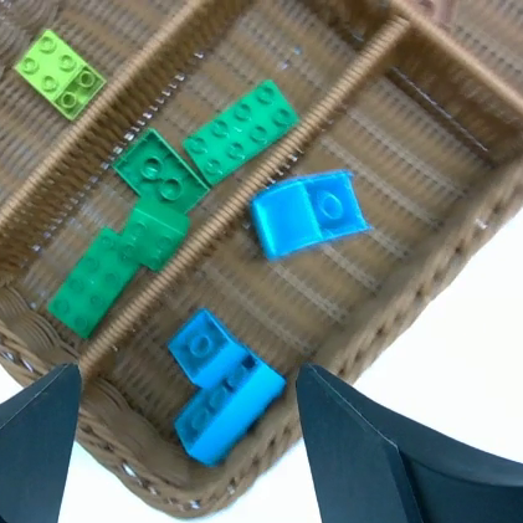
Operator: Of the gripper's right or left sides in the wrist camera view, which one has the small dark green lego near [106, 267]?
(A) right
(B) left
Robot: B
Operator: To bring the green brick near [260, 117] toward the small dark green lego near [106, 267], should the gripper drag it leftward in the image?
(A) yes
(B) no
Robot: A
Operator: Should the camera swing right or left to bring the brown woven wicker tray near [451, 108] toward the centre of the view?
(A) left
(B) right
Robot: B
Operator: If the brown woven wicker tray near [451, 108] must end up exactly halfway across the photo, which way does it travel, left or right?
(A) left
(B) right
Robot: A
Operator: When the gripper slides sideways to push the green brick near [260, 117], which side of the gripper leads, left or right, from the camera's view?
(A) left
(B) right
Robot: B
